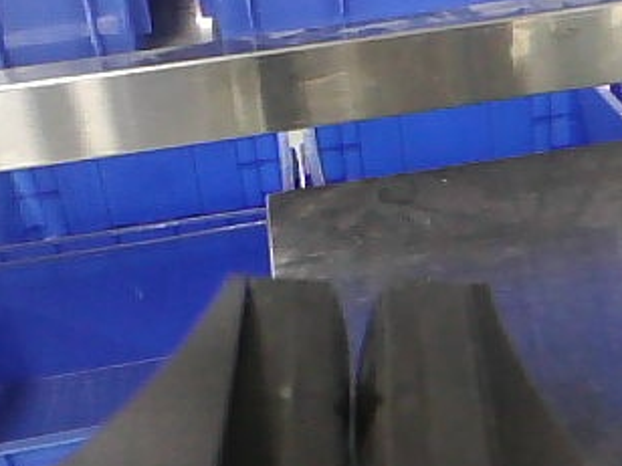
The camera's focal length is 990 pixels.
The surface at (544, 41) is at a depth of 25.6 inches.
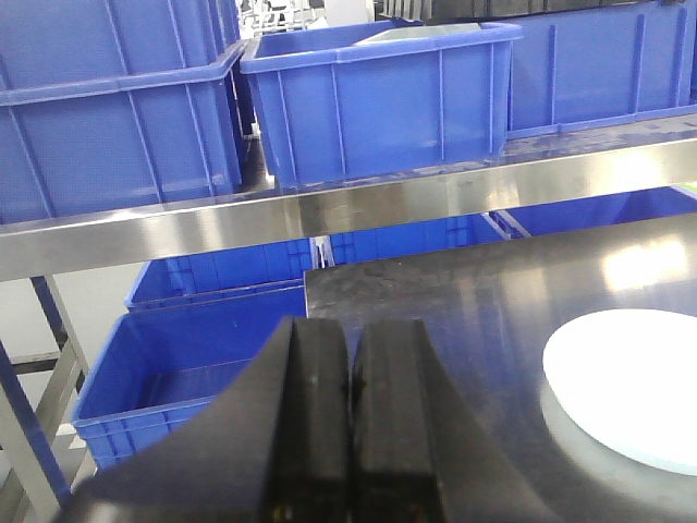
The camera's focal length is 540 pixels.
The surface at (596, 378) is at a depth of 17.8 inches.
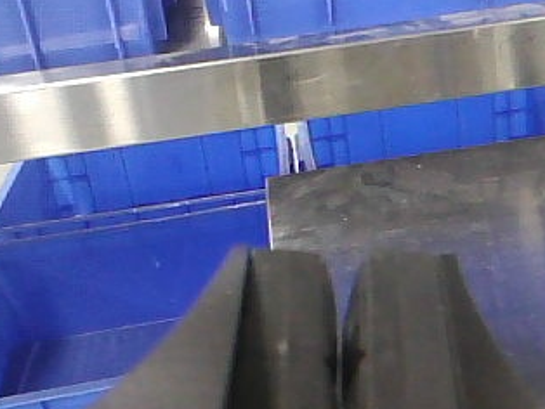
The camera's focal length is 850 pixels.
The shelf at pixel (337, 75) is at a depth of 25.6 inches.
